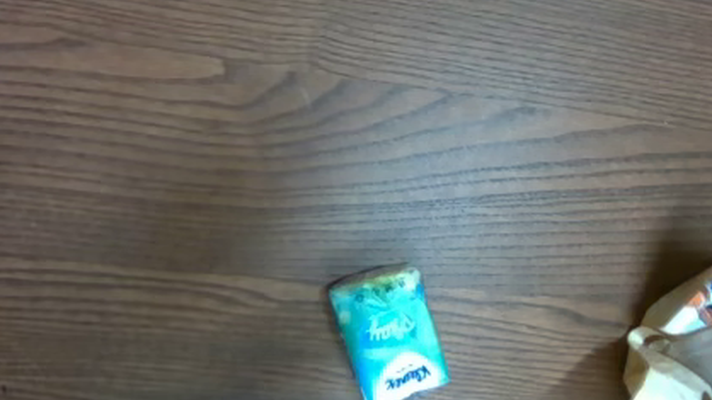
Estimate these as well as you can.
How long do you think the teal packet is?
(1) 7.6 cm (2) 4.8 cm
1
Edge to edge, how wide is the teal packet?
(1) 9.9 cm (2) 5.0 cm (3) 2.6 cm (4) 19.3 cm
2
